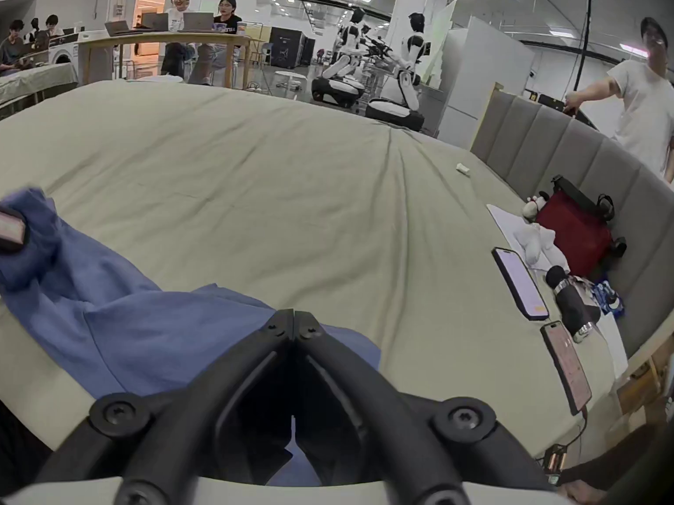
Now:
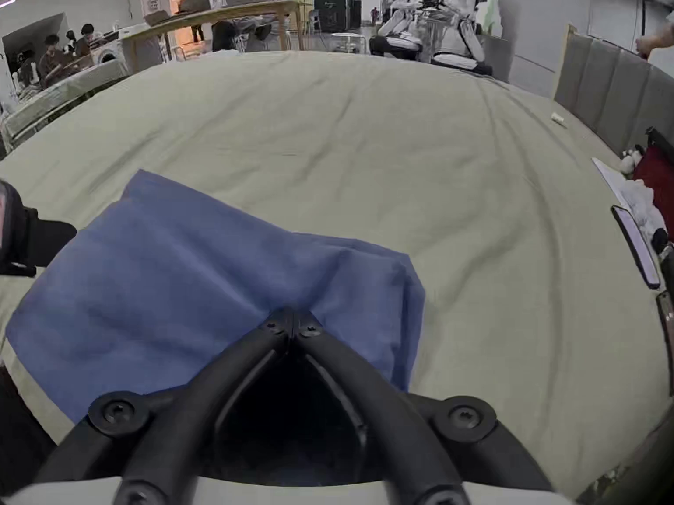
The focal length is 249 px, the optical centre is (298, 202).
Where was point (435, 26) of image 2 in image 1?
[378, 74]
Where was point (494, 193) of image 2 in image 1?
[350, 238]
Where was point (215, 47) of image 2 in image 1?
[164, 66]
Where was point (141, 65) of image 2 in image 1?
[91, 75]
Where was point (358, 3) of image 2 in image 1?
[312, 42]
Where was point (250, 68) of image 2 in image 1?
[182, 104]
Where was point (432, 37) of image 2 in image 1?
[374, 83]
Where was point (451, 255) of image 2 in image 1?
[287, 284]
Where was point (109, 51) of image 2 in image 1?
[65, 53]
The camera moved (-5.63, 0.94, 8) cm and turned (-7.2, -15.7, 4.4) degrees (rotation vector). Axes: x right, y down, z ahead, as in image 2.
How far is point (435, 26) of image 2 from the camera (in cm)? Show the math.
Match in image 1: (378, 74)
Lens distortion: too large to triangulate
Depth by eye ~ 256.9 cm
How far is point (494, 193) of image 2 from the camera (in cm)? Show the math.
Match in image 1: (350, 238)
Lens distortion: too large to triangulate
Depth by eye ~ 21.8 cm
